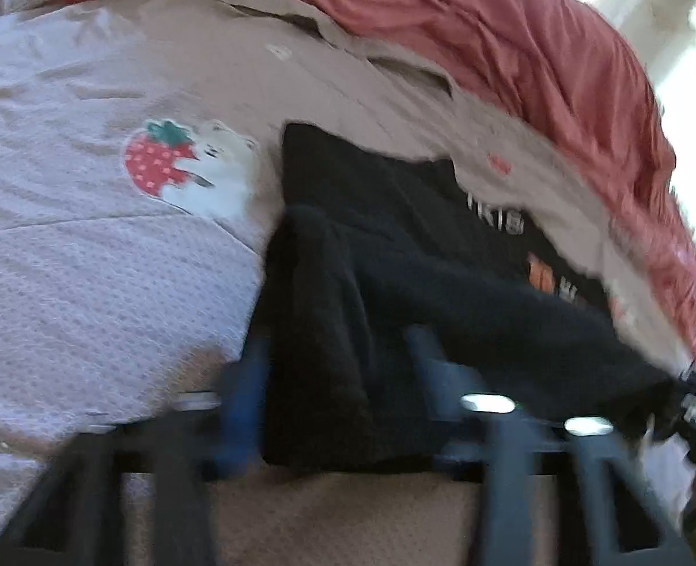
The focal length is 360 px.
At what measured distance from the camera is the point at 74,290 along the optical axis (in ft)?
0.389

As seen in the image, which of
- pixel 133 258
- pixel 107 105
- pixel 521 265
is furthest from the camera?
pixel 521 265

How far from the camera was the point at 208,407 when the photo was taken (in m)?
0.074

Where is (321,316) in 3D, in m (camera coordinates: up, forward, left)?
(-0.010, 0.108, 0.008)

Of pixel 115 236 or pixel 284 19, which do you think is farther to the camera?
pixel 284 19

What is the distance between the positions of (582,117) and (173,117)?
0.777 meters

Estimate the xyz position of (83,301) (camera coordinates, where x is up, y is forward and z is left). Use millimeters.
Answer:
(-10, 119, 110)

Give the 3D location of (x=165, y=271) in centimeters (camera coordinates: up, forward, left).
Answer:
(0.4, 15.0, 8.5)

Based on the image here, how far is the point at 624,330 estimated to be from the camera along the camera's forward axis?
15.46 inches

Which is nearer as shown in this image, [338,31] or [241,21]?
[241,21]

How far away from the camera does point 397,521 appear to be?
0.127 meters

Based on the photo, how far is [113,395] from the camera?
0.346 feet

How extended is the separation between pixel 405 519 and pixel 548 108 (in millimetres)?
712

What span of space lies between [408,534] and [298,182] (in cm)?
19.6

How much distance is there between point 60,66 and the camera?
0.545ft

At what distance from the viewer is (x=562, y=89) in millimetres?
537

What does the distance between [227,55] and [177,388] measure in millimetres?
300

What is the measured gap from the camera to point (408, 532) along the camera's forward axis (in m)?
0.126

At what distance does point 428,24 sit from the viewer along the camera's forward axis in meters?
0.458

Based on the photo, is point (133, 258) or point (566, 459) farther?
point (133, 258)

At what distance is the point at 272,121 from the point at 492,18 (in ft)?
1.640

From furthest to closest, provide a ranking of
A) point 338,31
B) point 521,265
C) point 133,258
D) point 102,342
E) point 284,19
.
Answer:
1. point 338,31
2. point 284,19
3. point 521,265
4. point 133,258
5. point 102,342

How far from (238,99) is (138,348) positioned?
0.702ft
